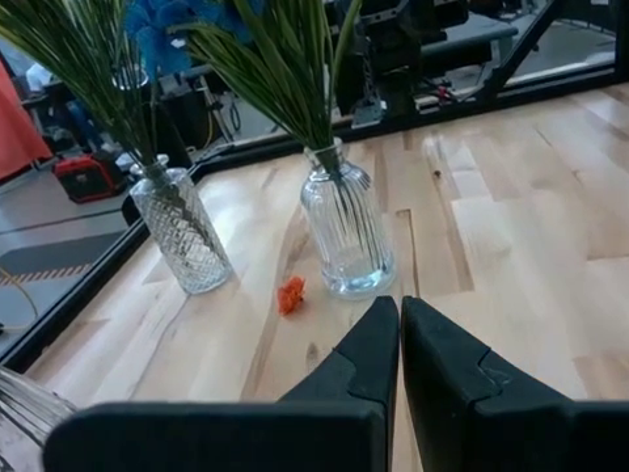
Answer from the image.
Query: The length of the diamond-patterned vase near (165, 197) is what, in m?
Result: 0.130m
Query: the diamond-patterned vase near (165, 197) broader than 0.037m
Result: Yep
